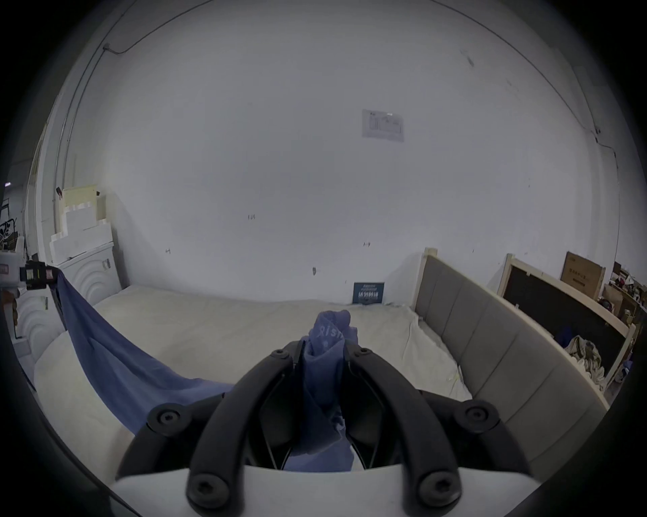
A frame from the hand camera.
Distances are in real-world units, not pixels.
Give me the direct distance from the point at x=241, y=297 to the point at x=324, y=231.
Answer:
I get 63.3 centimetres.
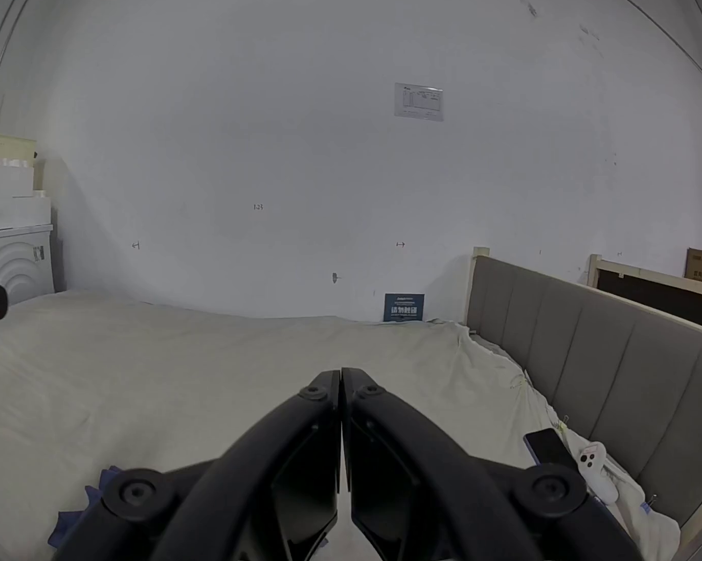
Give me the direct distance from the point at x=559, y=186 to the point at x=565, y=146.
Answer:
I get 22.9 centimetres.
